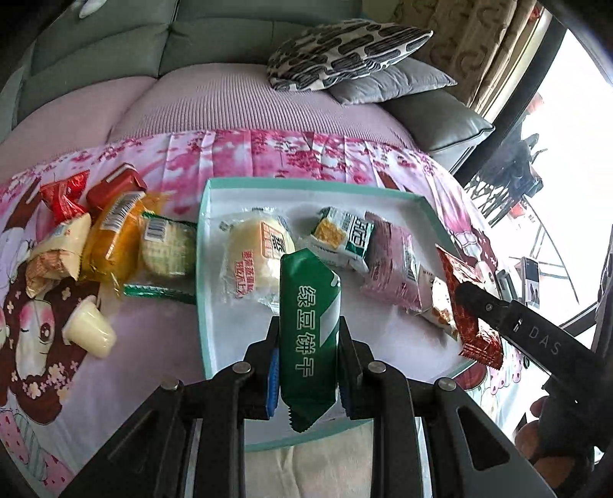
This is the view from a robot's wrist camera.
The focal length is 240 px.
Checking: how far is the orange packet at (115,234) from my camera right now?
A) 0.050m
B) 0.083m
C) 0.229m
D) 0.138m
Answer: D
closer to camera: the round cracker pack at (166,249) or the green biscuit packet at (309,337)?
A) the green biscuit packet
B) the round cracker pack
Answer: A
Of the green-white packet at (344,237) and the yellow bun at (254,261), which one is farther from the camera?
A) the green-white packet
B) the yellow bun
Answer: A
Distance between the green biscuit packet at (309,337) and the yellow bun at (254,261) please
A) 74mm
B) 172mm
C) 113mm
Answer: A
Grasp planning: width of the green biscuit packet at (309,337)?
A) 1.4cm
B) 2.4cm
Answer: B
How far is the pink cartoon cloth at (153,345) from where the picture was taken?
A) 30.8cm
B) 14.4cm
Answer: B
